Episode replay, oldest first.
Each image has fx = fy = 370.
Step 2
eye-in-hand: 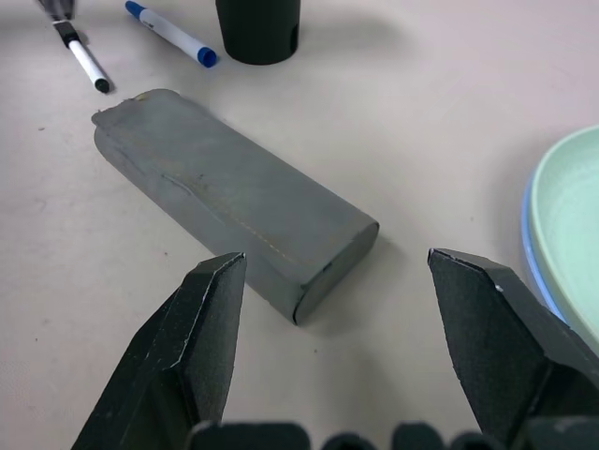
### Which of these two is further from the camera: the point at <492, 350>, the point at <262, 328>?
the point at <262, 328>

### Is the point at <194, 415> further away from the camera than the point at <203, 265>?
no

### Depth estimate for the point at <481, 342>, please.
7.1 cm

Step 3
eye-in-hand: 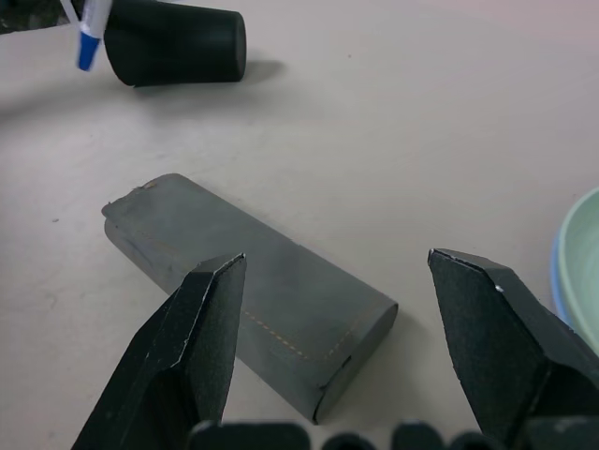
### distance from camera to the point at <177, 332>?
6.1 cm

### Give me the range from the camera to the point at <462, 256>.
8.5 cm

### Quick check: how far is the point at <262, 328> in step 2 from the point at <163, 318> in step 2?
4.1 cm

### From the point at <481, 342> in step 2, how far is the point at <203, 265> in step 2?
6.2 cm

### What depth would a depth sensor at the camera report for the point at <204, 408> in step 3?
6.5 cm

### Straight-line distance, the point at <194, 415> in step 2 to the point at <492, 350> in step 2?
5.4 cm

